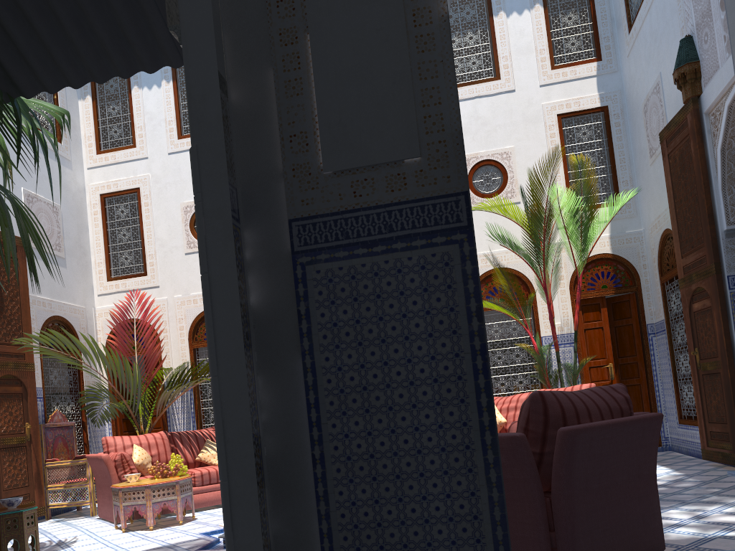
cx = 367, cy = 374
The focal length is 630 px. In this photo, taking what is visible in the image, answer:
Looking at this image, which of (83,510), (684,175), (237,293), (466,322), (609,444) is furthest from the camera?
(83,510)

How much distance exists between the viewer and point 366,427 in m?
1.61

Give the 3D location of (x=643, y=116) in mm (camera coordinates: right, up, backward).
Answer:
(2411, 2257, -5494)

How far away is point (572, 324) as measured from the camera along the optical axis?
599cm

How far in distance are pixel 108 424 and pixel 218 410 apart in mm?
5943

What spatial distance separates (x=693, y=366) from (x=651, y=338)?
4.24 ft

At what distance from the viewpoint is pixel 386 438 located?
5.24 ft

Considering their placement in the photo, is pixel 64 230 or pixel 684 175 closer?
pixel 684 175

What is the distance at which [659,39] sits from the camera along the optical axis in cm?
490

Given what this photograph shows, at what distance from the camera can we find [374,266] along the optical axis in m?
1.62

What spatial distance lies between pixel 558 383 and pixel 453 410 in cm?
470

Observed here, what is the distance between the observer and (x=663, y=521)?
2989mm

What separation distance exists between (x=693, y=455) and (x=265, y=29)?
4.86m

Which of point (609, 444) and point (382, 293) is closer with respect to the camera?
point (382, 293)

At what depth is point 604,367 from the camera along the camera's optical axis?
19.5 ft

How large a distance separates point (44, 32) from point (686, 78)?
3.89 m

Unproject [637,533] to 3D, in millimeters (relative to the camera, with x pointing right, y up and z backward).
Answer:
(989, -581, -2300)

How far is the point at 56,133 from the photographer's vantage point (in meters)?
6.56

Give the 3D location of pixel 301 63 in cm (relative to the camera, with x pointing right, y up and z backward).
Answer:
(-18, 83, -167)

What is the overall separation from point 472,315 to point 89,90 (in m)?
7.00

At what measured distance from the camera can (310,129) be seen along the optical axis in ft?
5.45

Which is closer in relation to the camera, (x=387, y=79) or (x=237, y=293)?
(x=237, y=293)

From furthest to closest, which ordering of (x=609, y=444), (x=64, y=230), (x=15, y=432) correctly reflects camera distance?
(x=64, y=230), (x=15, y=432), (x=609, y=444)
